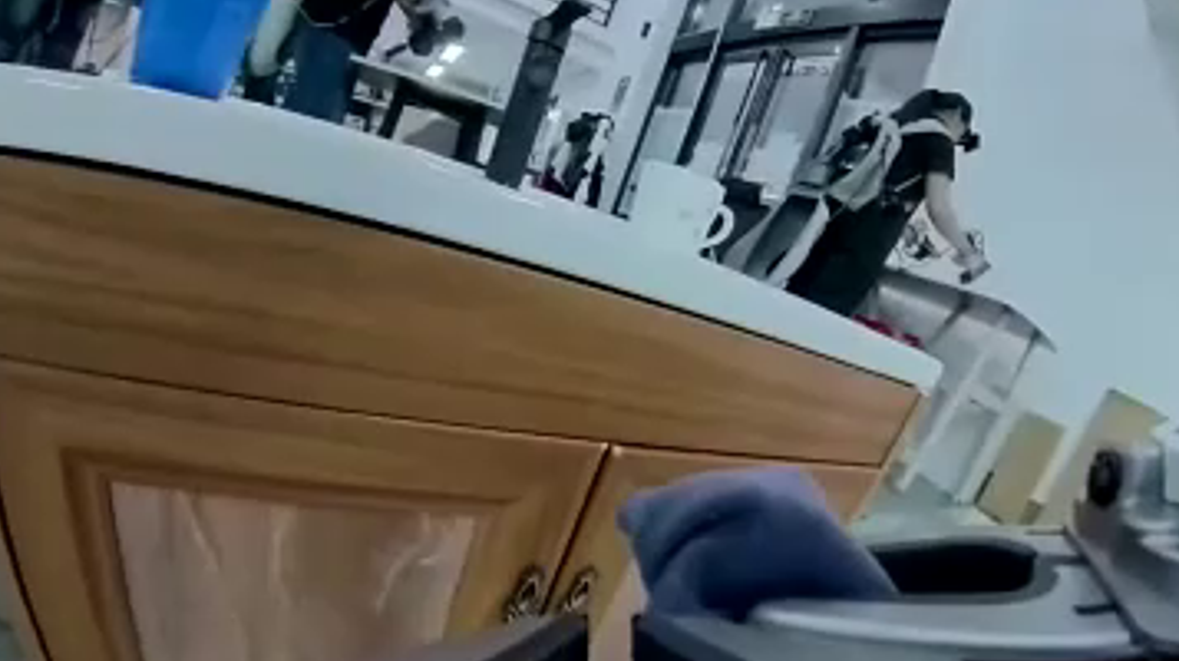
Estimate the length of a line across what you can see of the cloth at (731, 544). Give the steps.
Actual size ≈ 6.2 cm
Endpoints: (636, 558), (845, 529)
Size in the image = √((845 − 636)² + (558 − 529)²) = 211 px
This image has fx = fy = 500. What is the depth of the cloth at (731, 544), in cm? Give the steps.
Distance = focal length × actual size ÷ size in the image = 500 × 6.2 ÷ 211 = 14.7 cm
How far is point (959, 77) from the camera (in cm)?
210.9
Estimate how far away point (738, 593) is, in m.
0.13
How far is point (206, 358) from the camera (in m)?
0.15
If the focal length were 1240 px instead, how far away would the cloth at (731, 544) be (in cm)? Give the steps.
Distance = focal length × actual size ÷ size in the image = 1240 × 6.2 ÷ 211 = 36.4 cm
